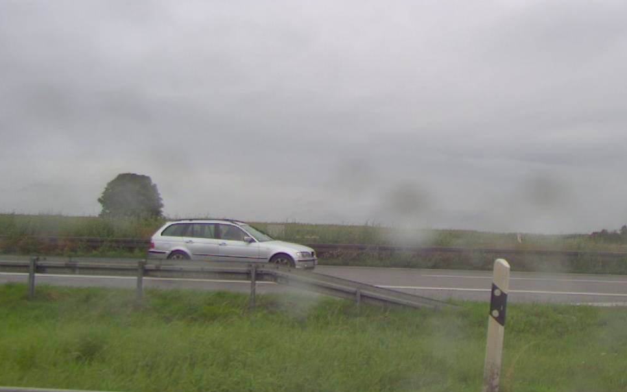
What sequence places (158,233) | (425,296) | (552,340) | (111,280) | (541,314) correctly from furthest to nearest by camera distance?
1. (158,233)
2. (111,280)
3. (425,296)
4. (541,314)
5. (552,340)

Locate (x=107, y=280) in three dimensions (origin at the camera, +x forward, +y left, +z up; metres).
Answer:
(12.17, 3.81, -1.52)

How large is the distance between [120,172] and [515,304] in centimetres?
6385

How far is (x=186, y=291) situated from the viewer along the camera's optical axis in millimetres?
11461

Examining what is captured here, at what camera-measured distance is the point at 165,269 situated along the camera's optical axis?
11.3 m

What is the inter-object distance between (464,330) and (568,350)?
236 cm

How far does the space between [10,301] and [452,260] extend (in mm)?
15085

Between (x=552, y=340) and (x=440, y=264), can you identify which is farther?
(x=440, y=264)

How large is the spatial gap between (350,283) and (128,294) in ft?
12.6

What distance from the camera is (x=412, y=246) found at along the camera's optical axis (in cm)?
2311

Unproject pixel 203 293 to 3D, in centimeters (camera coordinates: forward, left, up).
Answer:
(1134, 190, -164)

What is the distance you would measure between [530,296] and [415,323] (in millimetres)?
2292

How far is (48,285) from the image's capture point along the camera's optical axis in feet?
39.1

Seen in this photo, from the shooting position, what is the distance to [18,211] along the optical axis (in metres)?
27.8

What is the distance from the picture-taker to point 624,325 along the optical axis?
9.25 m

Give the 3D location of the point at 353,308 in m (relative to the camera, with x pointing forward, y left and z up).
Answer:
(10.42, -0.66, -1.78)

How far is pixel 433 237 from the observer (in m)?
23.9

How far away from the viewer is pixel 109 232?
56.4ft

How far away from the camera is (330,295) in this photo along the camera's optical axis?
36.5 ft

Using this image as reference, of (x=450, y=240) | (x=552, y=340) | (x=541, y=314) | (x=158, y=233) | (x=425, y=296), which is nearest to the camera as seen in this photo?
(x=552, y=340)

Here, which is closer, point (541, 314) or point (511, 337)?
point (511, 337)

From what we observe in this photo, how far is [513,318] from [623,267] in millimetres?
13933

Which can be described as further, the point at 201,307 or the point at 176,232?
the point at 176,232
